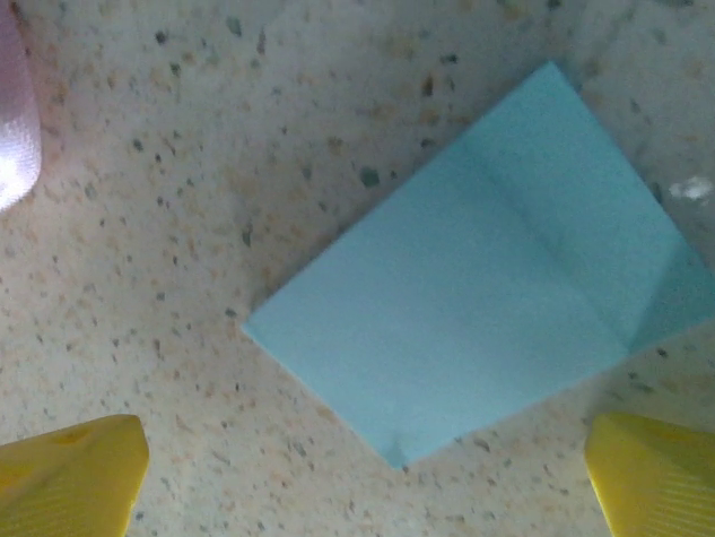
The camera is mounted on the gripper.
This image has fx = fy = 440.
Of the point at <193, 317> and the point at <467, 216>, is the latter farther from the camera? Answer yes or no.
No.

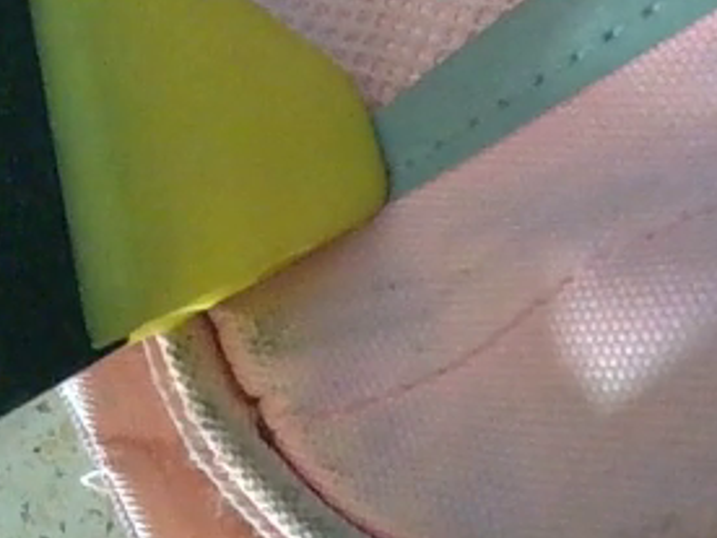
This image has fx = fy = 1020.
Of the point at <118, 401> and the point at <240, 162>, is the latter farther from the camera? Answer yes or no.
No.

